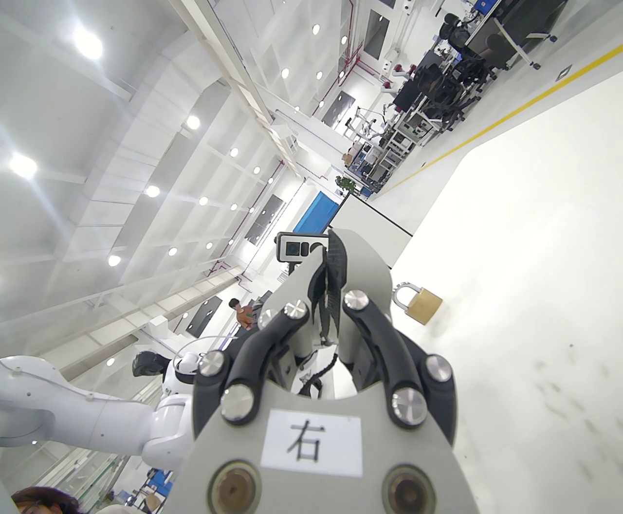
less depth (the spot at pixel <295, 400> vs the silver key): not in this picture
distance camera to the padlock: 34 centimetres
